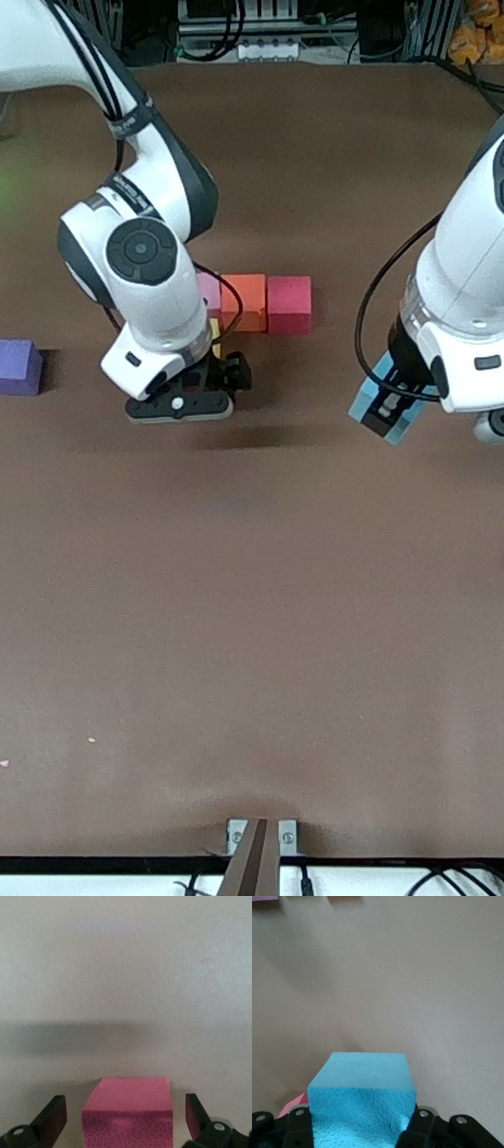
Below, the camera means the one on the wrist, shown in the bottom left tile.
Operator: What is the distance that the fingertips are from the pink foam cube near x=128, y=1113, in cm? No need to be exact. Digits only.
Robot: 4
